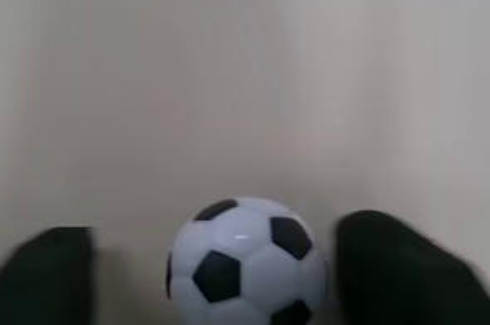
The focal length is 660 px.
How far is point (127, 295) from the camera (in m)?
0.100
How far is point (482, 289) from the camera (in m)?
0.076
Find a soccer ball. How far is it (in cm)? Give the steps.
Position in the image: (249, 279)
Endpoints: (179, 319), (313, 239)
Span in the image = √((313 - 179)² + (319 - 239)²) = 156 px
True span ≈ 2.1 cm
Depth = focal length · true span / span in the image = 660 · 2.1 / 156 = 8.9 cm
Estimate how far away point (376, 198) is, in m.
0.105
